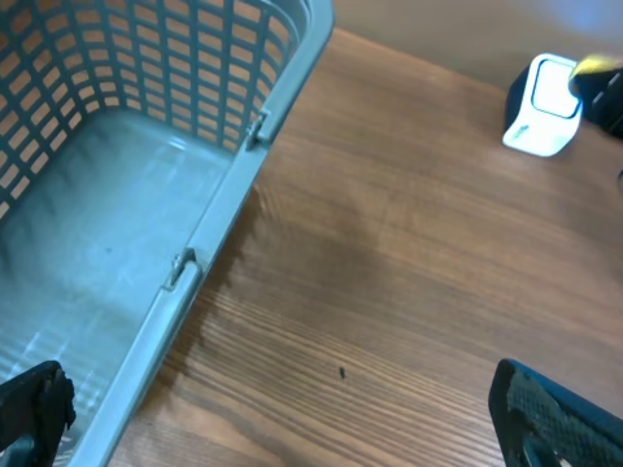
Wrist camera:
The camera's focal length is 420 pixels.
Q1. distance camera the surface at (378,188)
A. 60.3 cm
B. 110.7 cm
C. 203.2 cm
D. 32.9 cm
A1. A

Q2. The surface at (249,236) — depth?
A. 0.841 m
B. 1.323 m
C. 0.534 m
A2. C

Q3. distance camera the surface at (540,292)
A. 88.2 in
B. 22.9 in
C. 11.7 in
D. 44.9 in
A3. B

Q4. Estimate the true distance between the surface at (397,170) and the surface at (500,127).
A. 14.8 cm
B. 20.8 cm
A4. B

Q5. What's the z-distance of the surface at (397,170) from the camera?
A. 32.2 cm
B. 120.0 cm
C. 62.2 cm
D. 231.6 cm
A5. C

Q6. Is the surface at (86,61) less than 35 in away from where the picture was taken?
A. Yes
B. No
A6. A

